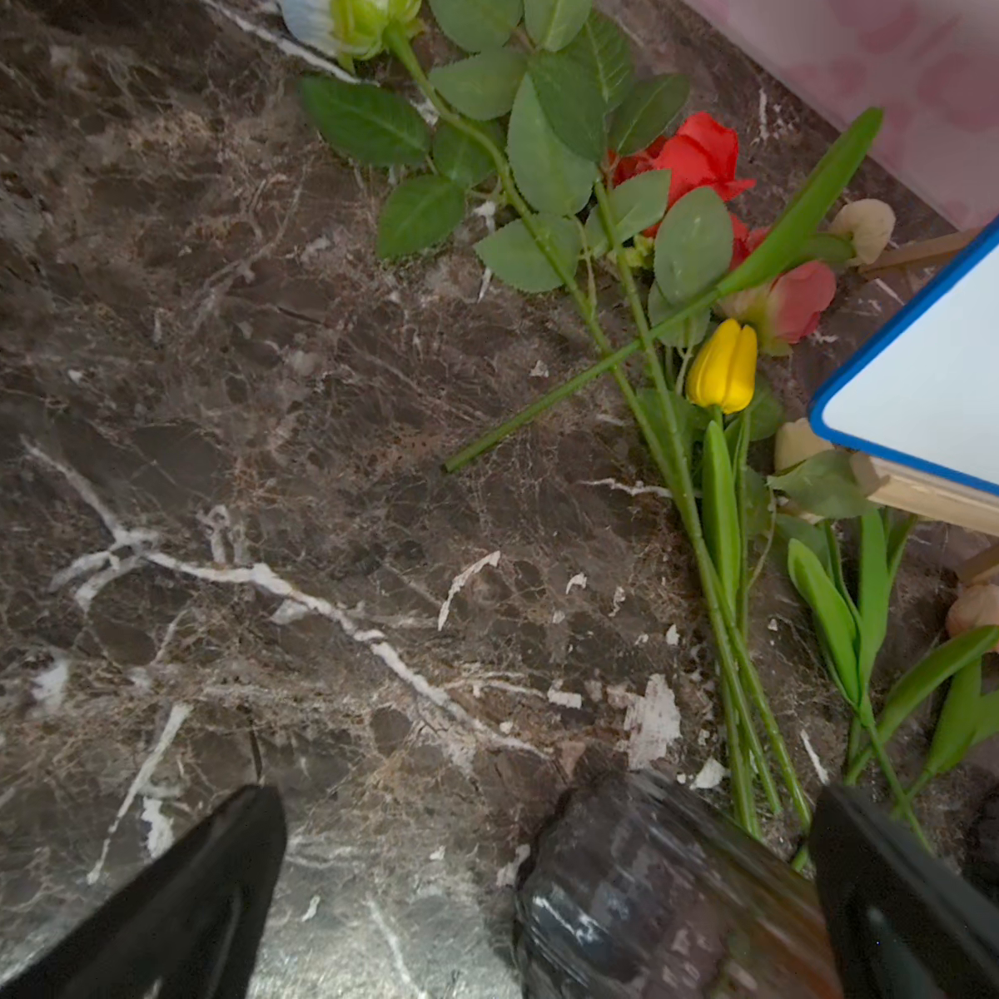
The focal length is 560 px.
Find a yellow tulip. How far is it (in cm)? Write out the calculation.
Location: (722, 376)
Opposite edges: (716, 404), (736, 321)
Size in pixels = sqrt((736 - 716)^2 + (404 - 321)^2) = 85 px
Physical size: about 4.2 cm
Distance from the camera = focal length * physical size / size in pixels = 560 * 4.2 / 85 = 27.7 cm
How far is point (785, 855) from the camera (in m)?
0.300
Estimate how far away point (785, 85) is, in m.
0.415
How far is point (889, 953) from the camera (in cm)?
8.1
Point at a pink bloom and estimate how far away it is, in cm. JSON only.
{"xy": [782, 306], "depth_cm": 31.8}
